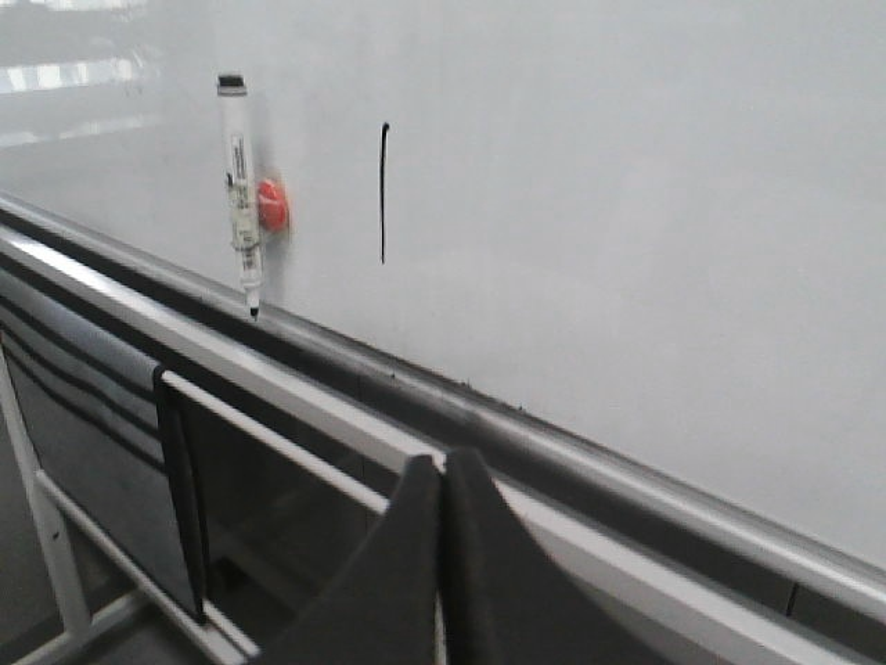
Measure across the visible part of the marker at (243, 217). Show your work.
Actual size ≈ 14.5 cm
Endpoints: (229, 73), (254, 319)
Size in the image = √((254 − 229)² + (319 − 73)²) = 247 px
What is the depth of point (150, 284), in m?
0.547
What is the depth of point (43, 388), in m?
0.795
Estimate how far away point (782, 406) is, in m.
0.239
